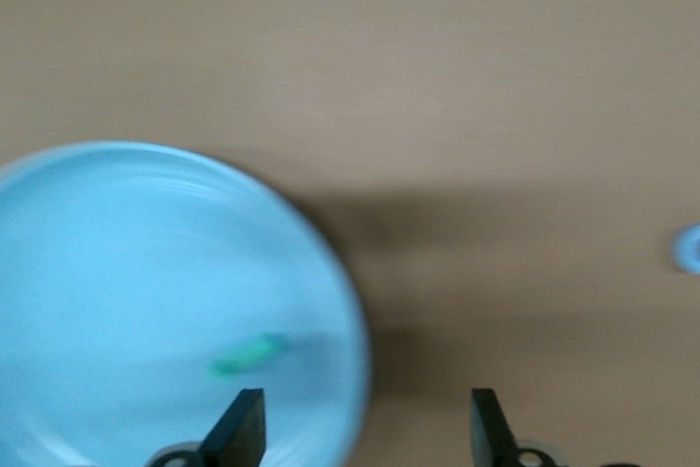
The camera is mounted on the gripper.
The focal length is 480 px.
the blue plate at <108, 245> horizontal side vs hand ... left
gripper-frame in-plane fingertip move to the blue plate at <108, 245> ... left by 12.5 centimeters / up by 4.8 centimeters
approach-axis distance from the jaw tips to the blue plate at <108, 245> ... 6.4 centimeters
